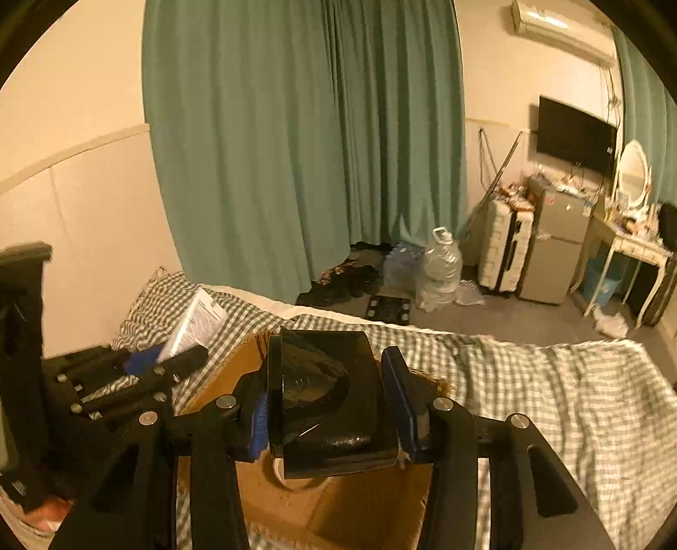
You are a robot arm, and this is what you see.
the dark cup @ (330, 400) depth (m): 0.09
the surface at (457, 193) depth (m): 1.75
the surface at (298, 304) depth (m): 1.66
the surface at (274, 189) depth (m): 1.27
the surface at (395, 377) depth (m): 0.09
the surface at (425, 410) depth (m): 0.07
